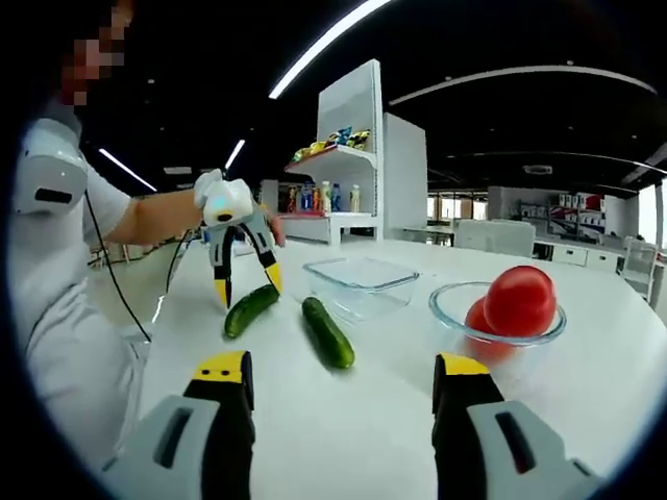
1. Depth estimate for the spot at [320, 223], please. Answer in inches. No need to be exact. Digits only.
47
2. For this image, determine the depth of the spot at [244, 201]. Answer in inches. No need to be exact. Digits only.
11
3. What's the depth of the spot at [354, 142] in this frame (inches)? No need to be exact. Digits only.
49
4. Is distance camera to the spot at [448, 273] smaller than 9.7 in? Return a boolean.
false
